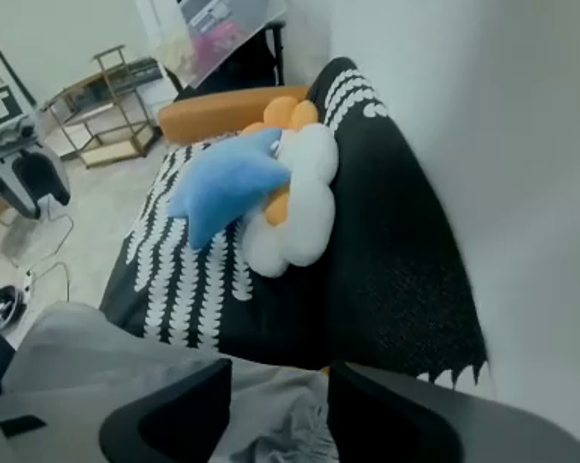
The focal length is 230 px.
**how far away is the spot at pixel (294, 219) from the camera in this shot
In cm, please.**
38.8 cm

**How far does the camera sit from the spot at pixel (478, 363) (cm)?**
12.2 cm

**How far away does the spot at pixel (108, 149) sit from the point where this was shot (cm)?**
142.4 cm

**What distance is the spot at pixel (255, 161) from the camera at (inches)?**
17.0 in

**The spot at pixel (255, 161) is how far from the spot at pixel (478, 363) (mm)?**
439 mm

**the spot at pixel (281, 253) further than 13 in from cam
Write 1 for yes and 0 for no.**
1

